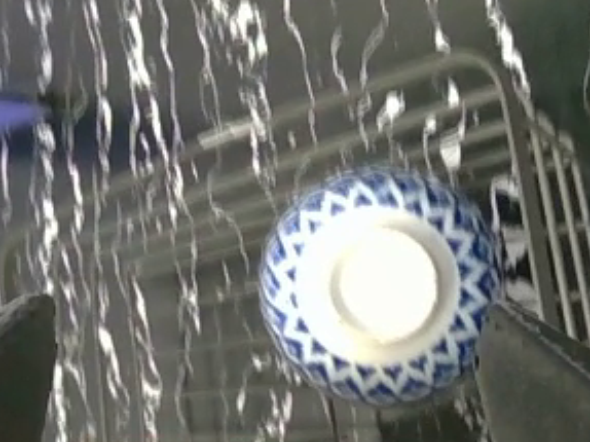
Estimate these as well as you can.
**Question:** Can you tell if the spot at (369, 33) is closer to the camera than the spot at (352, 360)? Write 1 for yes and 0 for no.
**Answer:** 0

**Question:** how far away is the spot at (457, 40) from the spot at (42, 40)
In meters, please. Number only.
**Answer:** 0.48

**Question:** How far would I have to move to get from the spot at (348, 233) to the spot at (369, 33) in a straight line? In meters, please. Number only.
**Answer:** 0.18

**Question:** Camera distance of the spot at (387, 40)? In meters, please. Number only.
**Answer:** 0.47

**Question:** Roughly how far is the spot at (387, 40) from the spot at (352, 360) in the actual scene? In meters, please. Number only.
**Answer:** 0.21

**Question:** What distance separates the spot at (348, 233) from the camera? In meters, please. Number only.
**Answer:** 0.35

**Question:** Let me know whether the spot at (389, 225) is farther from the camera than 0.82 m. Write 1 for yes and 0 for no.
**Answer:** 0

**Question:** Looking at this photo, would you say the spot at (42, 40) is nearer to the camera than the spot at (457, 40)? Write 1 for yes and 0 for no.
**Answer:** 0

